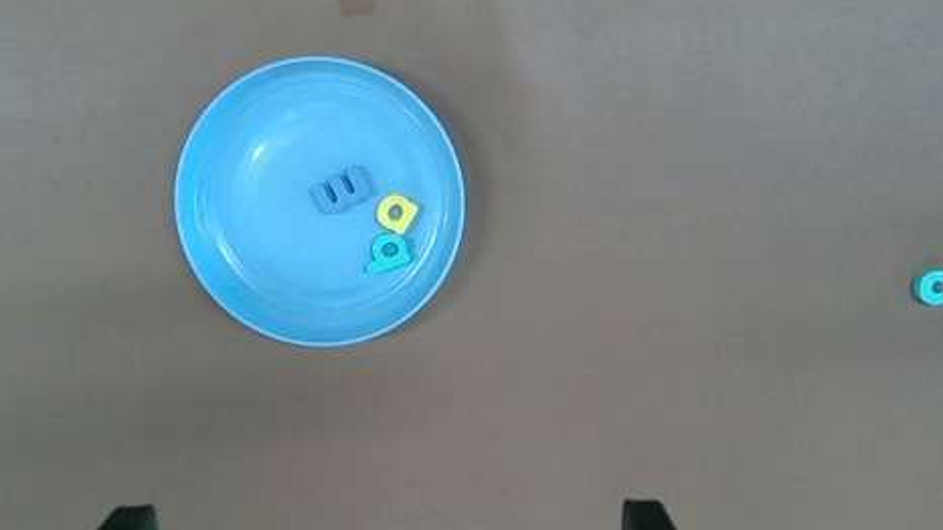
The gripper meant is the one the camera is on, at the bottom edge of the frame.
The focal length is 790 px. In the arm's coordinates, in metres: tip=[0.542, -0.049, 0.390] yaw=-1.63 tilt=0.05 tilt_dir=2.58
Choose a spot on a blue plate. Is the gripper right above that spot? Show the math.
Blue plate: at (296, 156)
Where the gripper would land: (443, 237)
Gap right in the picture ≈ -0.102 m
Gap up in the picture ≈ 0.058 m
Picture right, in the arm's axes = (cos(yaw), sin(yaw)) = (cos(-1.63), sin(-1.63)) = (-0.059, -0.998)
Picture up, in the arm's axes = (-sin(yaw), cos(yaw)) = (0.998, -0.059)
Move = gap right × picture right + gap up × picture up = -0.102 × (-0.059, -0.998) + 0.058 × (0.998, -0.059) = (0.064, 0.098) m
New position = tip + move = (0.542, -0.049) + (0.064, 0.098) = (0.606, 0.049) m
Length of the move = √(0.064² + 0.098²) = 0.117 m
Lined up (within 0.02 m)? 0.117 ≥ 0.02, so no
